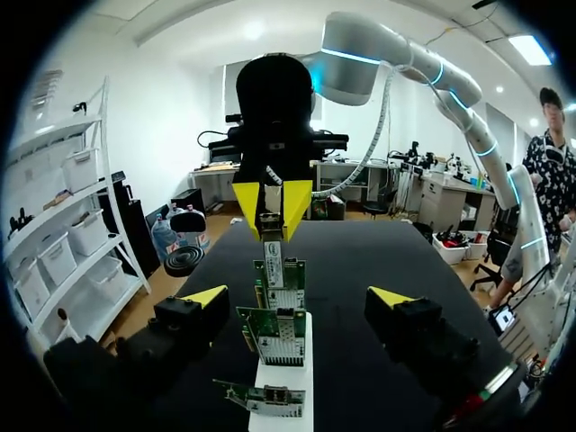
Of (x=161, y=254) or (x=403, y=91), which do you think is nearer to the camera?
(x=161, y=254)

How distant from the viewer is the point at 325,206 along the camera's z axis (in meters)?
2.46

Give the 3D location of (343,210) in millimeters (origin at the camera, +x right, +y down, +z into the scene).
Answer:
(611, -130, 2428)

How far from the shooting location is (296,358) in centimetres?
18.6

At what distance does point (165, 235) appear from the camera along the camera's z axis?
61.46 inches

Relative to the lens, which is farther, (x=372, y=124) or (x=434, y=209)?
(x=372, y=124)

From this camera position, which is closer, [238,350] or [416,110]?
[238,350]

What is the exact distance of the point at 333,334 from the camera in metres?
0.27

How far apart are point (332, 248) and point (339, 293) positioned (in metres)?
0.17

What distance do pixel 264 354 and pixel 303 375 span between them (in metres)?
0.08

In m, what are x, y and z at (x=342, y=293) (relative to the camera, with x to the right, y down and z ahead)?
(0.094, 0.151, 0.360)

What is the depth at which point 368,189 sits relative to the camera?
2.62m

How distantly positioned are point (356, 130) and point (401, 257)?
8.920 ft

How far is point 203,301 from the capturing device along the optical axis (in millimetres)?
79

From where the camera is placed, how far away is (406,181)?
2.43 m

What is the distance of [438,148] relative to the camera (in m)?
2.42

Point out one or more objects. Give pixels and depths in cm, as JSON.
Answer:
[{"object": "module", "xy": [268, 225], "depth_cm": 14.4}]

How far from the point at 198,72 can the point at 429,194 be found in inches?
149.26
